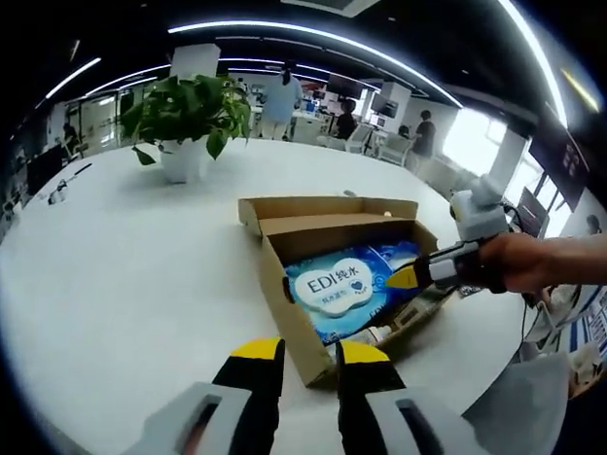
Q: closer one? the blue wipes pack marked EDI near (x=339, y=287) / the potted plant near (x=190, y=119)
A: blue wipes pack marked EDI
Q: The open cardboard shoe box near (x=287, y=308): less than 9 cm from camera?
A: No
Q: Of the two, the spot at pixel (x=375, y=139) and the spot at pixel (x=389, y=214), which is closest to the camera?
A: spot at pixel (x=389, y=214)
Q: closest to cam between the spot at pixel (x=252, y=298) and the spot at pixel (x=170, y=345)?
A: spot at pixel (x=170, y=345)
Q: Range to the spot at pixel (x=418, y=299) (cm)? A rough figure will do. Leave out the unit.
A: 22
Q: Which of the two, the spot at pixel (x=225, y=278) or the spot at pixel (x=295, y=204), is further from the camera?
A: spot at pixel (x=295, y=204)
